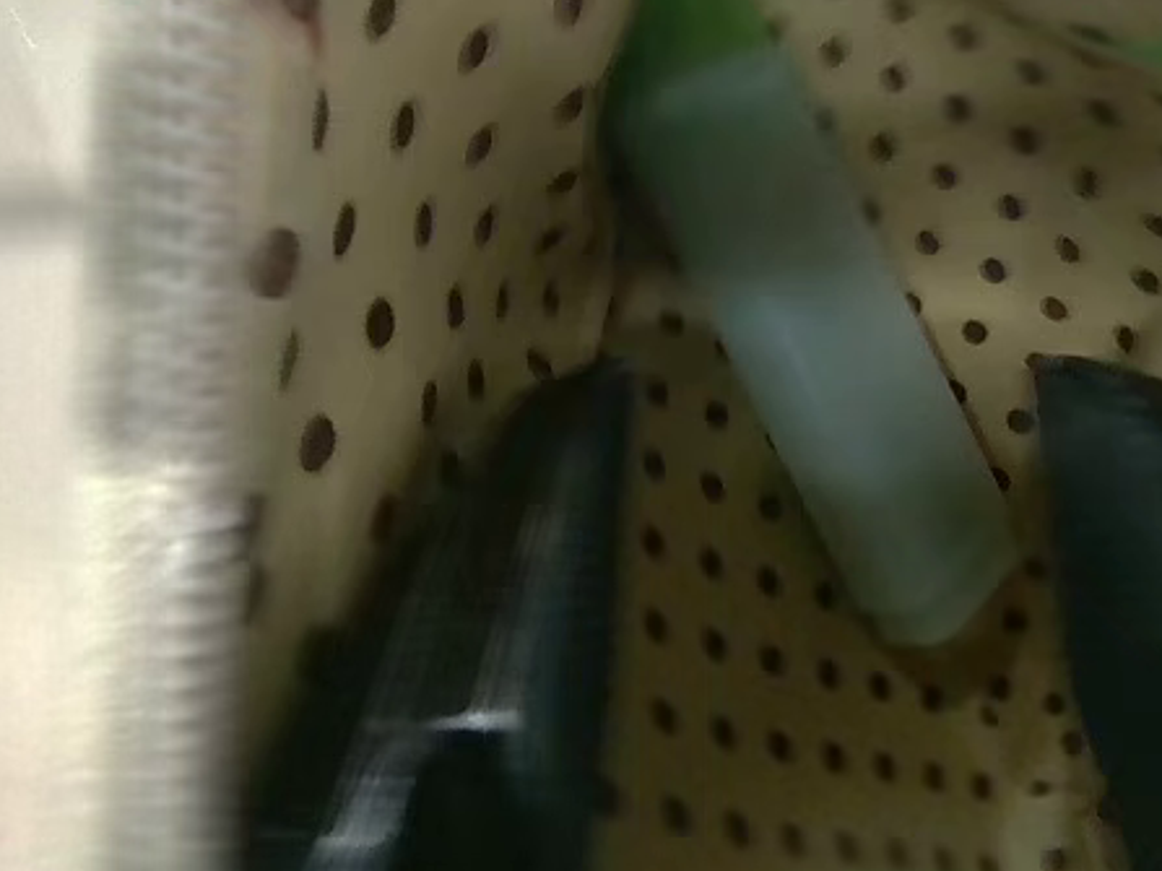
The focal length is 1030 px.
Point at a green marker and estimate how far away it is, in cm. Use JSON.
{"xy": [801, 375], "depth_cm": 12.5}
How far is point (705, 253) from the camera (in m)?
0.12
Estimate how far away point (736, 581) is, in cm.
12.9
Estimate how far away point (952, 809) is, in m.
0.13
